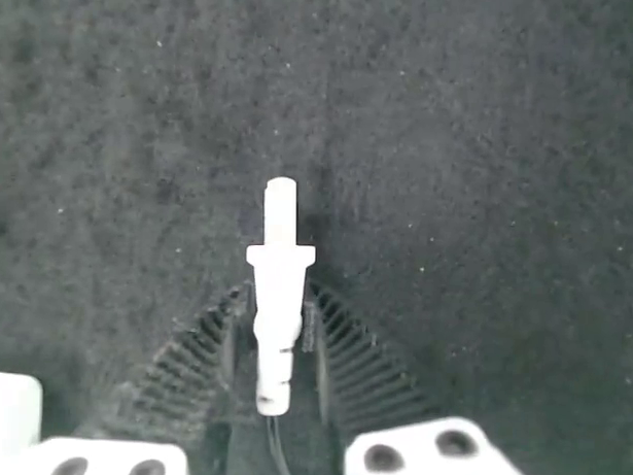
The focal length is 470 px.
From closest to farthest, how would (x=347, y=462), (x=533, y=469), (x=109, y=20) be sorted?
(x=347, y=462) < (x=109, y=20) < (x=533, y=469)

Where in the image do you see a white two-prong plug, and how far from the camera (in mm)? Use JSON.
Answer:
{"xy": [279, 257], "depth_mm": 109}

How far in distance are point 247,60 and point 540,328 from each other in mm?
105

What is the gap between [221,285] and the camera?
122mm

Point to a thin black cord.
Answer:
[275, 447]

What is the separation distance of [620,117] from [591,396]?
76 millimetres

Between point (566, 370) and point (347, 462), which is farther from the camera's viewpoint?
point (566, 370)

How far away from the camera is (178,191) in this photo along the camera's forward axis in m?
0.119

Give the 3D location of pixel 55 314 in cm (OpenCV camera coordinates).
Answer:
(-6.8, 2.0, 12.2)

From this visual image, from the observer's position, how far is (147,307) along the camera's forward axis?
122 millimetres

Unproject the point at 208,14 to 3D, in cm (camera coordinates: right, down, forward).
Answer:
(-2.6, -5.4, 11.3)

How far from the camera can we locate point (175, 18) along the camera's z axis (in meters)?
0.113

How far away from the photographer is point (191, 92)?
115 millimetres

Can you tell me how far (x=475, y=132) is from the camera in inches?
4.74

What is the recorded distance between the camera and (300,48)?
0.378 ft

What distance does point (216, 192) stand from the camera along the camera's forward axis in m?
0.119

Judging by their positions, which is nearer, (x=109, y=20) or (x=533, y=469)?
(x=109, y=20)

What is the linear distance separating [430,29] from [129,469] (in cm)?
11.3
